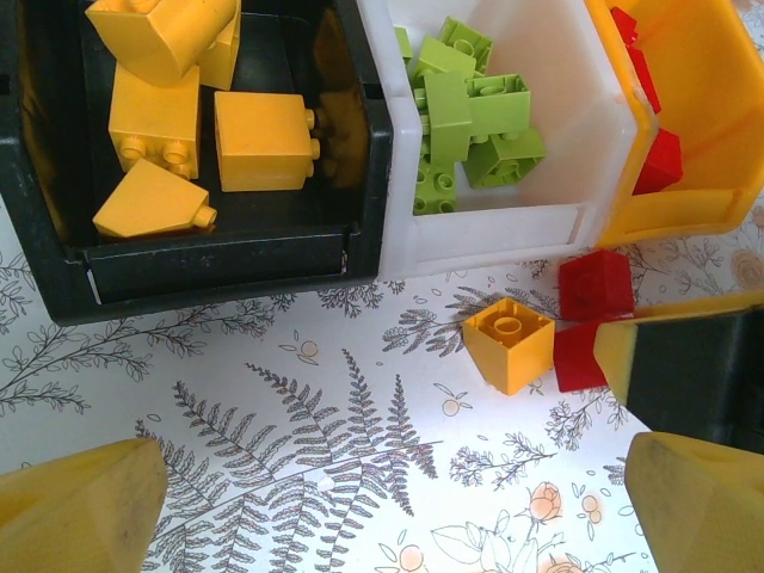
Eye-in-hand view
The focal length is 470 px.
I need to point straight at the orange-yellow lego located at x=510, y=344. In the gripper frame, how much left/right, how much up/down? You'd move 58 mm right and 51 mm down.
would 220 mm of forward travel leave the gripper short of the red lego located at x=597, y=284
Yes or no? No
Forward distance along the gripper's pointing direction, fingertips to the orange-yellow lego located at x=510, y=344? Roughly 120 mm ahead of the tips.
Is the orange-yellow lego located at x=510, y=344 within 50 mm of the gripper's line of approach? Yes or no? No
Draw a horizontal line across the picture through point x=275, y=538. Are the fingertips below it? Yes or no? No.
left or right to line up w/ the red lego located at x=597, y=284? Should be right.
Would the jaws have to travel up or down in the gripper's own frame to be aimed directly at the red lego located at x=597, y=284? Move the gripper down.
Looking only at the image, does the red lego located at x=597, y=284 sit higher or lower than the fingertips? In the image, the red lego located at x=597, y=284 appears higher than the fingertips.
